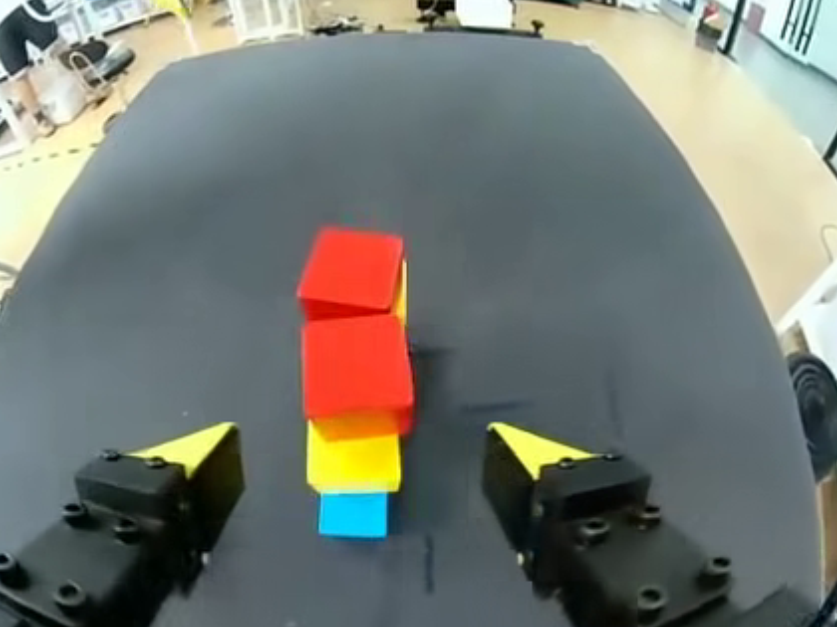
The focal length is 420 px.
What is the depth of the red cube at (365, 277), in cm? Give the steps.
Actual size: about 3.1 cm
Edges: (304, 271), (399, 281)
Apparent size = sqrt((399 - 304)^2 + (281 - 271)^2) = 96 px
Distance = focal length * actual size / apparent size = 420 * 3.1 / 96 = 13.6 cm
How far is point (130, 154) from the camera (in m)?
0.397
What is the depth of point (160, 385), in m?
0.239
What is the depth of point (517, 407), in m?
0.221
